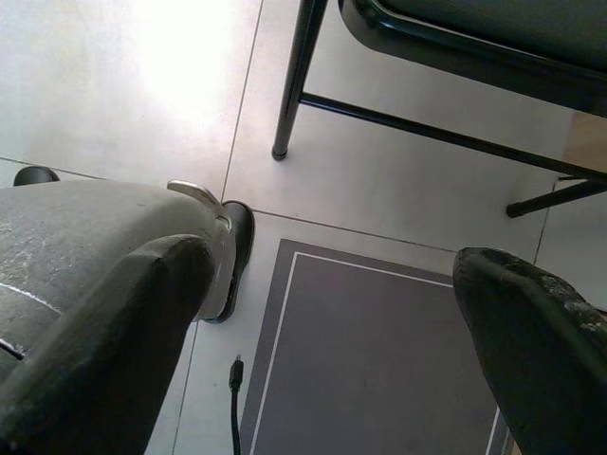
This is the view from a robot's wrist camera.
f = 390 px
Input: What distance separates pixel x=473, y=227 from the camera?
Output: About 0.643 m.
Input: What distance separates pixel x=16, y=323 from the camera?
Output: About 0.098 m.
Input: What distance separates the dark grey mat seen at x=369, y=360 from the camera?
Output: About 0.650 m.
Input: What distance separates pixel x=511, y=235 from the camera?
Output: About 0.646 m.
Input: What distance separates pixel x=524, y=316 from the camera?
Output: About 0.071 m.
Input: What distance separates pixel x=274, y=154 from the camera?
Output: About 0.610 m.
